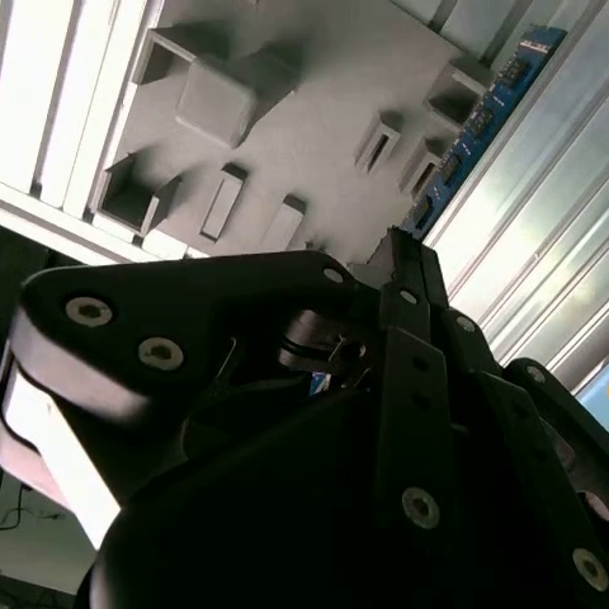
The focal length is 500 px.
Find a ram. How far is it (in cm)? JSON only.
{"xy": [473, 127], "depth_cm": 17.5}
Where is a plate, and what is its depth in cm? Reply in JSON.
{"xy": [296, 113], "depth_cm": 33.6}
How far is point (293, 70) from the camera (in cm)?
32.2
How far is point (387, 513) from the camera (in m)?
0.064
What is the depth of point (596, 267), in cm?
39.7
